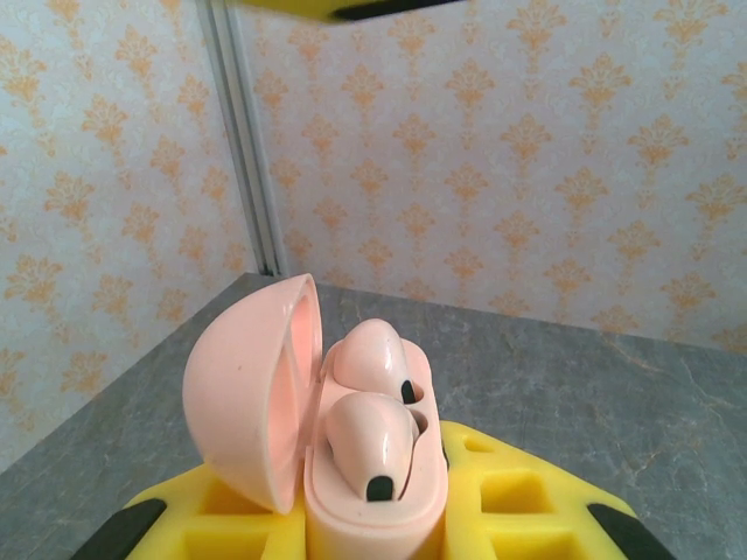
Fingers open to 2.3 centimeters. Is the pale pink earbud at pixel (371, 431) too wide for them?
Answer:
no
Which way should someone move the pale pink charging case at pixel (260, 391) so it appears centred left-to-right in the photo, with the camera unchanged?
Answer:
right
